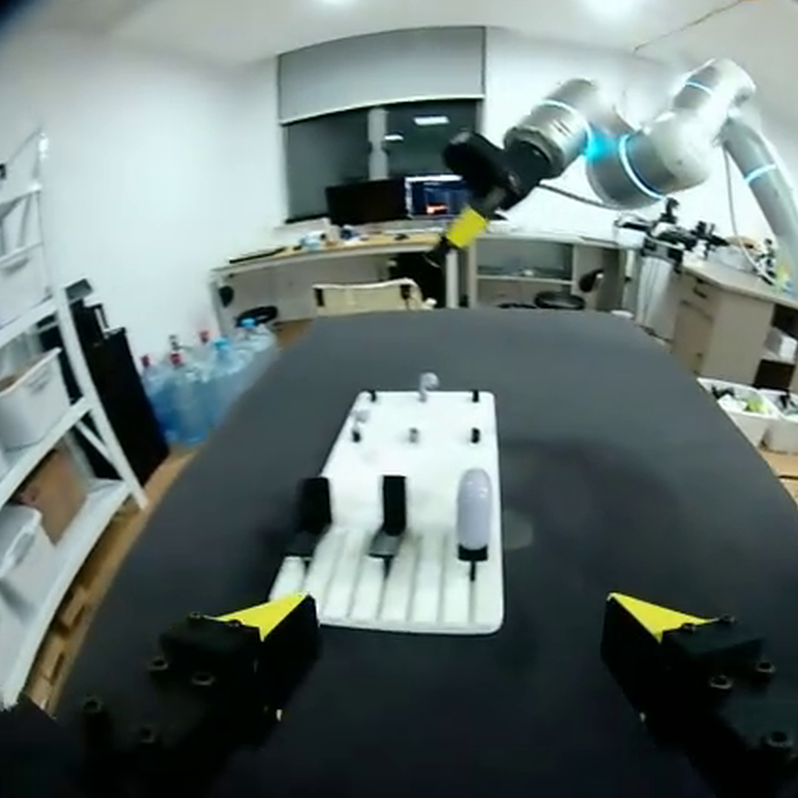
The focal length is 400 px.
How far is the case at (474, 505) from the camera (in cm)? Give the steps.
Actual size ~ 6.0 cm
Opposite edges: (472, 561), (477, 467)
Size in pixels = sqrt((477 - 472)**2 + (561 - 467)**2) = 94 px
Distance = focal length * actual size / size in pixels = 400 * 6.0 / 94 = 25.5 cm
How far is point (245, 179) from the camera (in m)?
2.20
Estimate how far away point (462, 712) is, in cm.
19.0
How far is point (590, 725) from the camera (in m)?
0.18
